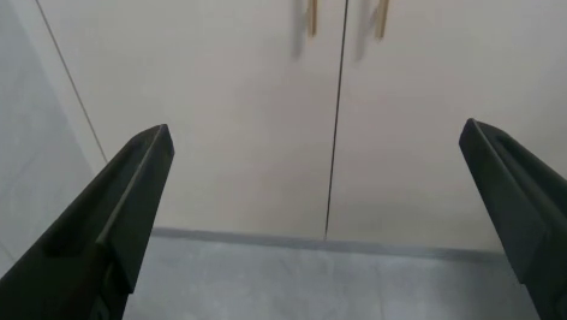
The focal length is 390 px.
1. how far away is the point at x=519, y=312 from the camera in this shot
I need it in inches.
The point at x=519, y=312 sits about 30.7 inches away.
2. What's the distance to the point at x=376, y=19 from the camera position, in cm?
I'd estimate 43.5 centimetres.
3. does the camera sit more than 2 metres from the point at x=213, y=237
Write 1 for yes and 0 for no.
0
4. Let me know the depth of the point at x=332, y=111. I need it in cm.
Approximately 55.7 centimetres.
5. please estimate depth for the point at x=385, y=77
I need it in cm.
About 50.9 centimetres.
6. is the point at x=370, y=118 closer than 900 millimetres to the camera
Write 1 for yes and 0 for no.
1
